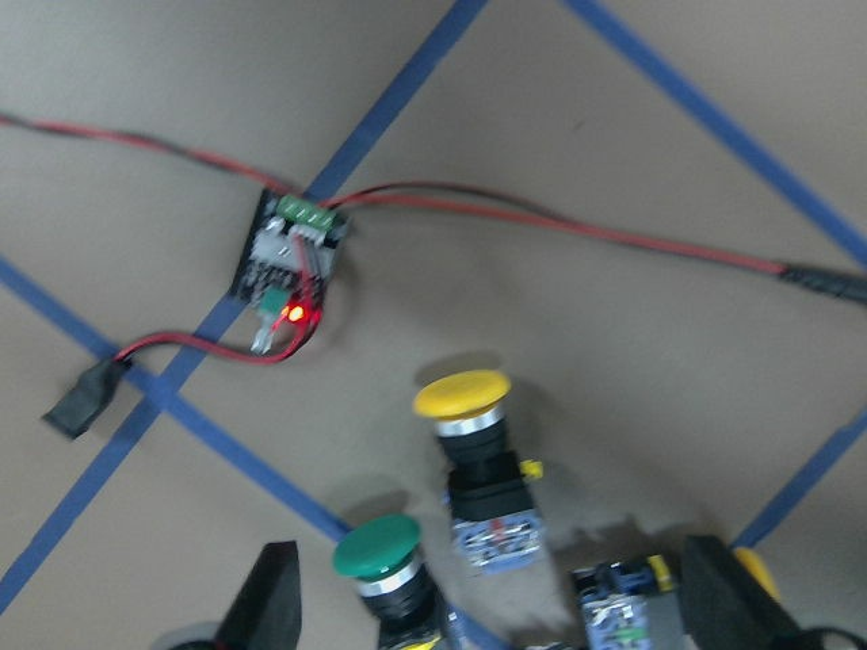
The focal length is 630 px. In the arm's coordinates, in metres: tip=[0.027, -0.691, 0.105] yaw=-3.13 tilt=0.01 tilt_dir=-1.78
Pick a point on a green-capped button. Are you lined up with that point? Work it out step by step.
Green-capped button: pixel (374, 551)
Going straight down, the gripper lands at: (470, 456)
Offset right in the picture ~ -0.038 m
Offset up in the picture ~ -0.039 m
Picture right, in the arm's axes = (cos(yaw), sin(yaw)) = (cos(-3.13), sin(-3.13)) = (-1.000, -0.012)
Picture up, in the arm's axes = (-sin(yaw), cos(yaw)) = (0.012, -1.000)
Move = offset right * picture right + offset up * picture up = -0.038 * (-1.000, -0.012) + (-0.039) * (0.012, -1.000) = (0.038, 0.039) m
New position = tip + move = (0.027, -0.691) + (0.038, 0.039) = (0.065, -0.652) m
Distance to move = sqrt(0.038**2 + 0.039**2) = 0.054 m
Lined up (within 0.02 m)? 0.054 >= 0.02, so no
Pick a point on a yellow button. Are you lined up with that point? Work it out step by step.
Yellow button: pixel (468, 393)
Going straight down, the gripper lands at: (470, 456)
Offset right in the picture ~ -0.001 m
Offset up in the picture ~ 0.024 m
Picture right, in the arm's axes = (cos(yaw), sin(yaw)) = (cos(-3.13), sin(-3.13)) = (-1.000, -0.012)
Picture up, in the arm's axes = (-sin(yaw), cos(yaw)) = (0.012, -1.000)
Move = offset right * picture right + offset up * picture up = -0.001 * (-1.000, -0.012) + 0.024 * (0.012, -1.000) = (0.001, -0.024) m
New position = tip + move = (0.027, -0.691) + (0.001, -0.024) = (0.028, -0.715) m
Distance to move = sqrt(0.001**2 + (-0.024)**2) = 0.024 m
Lined up (within 0.02 m)? 0.024 >= 0.02, so no
